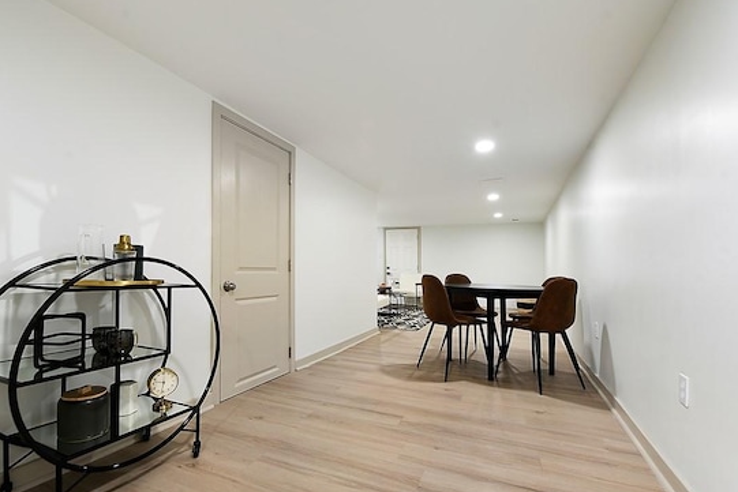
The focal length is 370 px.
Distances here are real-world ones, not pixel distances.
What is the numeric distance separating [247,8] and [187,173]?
3.67 feet

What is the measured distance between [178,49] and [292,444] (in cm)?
229

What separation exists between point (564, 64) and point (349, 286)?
3.34 meters

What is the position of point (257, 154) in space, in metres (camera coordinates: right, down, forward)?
(-0.94, -0.76, 3.11)

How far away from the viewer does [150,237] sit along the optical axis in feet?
7.01

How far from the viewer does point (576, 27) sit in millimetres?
1912

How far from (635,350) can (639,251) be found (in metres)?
0.59

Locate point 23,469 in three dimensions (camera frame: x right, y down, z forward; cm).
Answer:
(-147, 95, 153)

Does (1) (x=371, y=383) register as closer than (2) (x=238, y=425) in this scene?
No

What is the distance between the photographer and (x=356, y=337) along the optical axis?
4939mm

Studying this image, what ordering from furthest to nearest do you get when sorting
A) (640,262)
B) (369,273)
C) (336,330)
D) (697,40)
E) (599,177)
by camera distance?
(369,273) > (336,330) > (599,177) > (640,262) > (697,40)

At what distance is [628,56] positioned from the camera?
7.13 ft

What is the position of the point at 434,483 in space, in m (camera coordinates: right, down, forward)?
(0.30, 1.08, 1.70)

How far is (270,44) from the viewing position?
79.4 inches

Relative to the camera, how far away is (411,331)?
233 inches

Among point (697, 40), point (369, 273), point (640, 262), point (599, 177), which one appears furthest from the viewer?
point (369, 273)

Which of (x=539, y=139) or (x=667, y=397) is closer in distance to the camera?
(x=667, y=397)

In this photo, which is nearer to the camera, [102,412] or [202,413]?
[102,412]

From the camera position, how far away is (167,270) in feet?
7.31

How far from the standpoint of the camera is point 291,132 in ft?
11.0

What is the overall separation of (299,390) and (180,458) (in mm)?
1179

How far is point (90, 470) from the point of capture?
54.8 inches

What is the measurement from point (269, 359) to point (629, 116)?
3.17 metres
